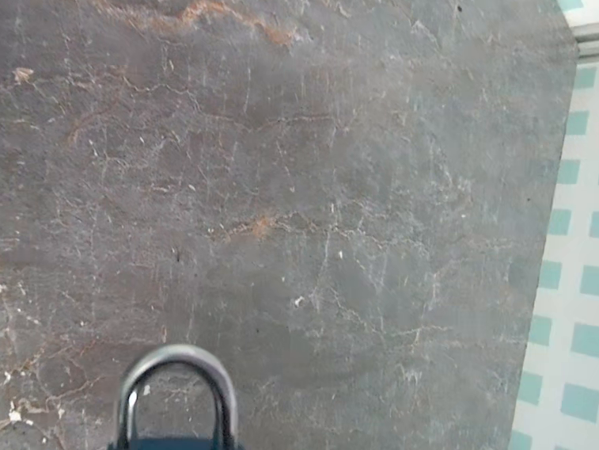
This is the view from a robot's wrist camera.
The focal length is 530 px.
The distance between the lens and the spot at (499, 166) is 549 mm.
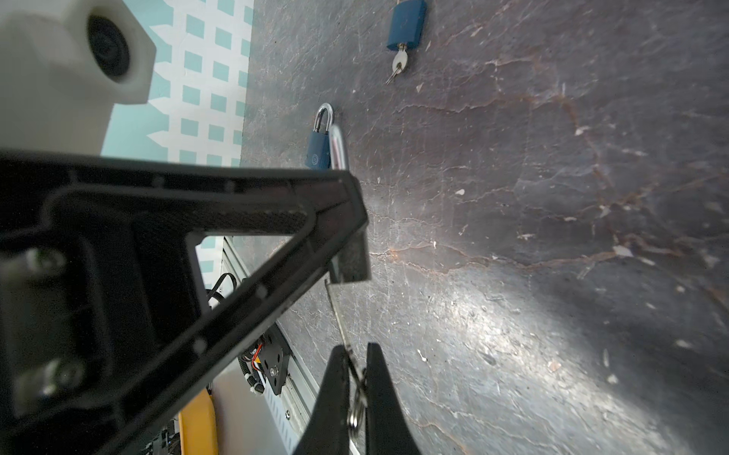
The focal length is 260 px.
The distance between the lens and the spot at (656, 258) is 92 mm.
